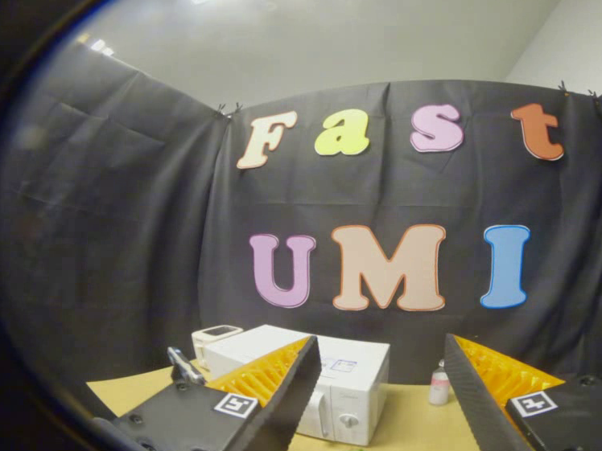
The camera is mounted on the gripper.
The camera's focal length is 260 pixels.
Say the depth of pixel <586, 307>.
39.2 cm
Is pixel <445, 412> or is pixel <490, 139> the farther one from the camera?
pixel <490, 139>
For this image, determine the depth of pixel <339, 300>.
81.7 cm
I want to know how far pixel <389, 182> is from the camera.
80.6 cm
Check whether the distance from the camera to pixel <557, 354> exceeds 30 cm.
yes
